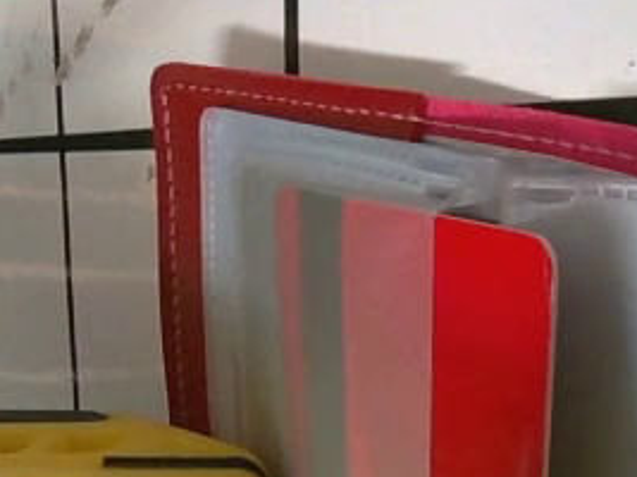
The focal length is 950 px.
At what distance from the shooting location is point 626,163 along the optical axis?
0.087m

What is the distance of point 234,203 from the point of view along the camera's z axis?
0.147 meters

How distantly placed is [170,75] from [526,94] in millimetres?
69

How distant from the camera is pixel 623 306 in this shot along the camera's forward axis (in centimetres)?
8.7

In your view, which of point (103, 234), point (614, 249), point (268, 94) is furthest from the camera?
point (103, 234)

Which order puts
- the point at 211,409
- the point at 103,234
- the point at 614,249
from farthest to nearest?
the point at 103,234
the point at 211,409
the point at 614,249

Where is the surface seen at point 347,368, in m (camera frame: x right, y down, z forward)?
(0.004, 0.017, 0.120)

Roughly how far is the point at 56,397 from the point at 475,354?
0.565ft

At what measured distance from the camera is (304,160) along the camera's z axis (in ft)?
0.428

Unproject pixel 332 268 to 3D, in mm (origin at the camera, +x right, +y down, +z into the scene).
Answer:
(2, 4, 123)

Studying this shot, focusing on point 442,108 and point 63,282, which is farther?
point 63,282

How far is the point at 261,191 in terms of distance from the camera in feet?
0.461

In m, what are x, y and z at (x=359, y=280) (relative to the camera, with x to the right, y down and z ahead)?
(0.005, 0.005, 0.116)

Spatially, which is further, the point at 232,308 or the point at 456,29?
the point at 232,308

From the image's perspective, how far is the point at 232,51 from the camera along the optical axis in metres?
0.159

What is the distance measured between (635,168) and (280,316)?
0.065m

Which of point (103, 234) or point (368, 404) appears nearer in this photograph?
point (368, 404)

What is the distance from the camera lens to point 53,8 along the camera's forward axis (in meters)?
0.226

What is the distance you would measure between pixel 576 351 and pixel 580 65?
0.098 feet

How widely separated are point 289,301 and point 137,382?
78mm

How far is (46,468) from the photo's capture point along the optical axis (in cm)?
13.3

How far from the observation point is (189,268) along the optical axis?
0.521 feet

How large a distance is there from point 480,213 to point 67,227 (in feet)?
0.475
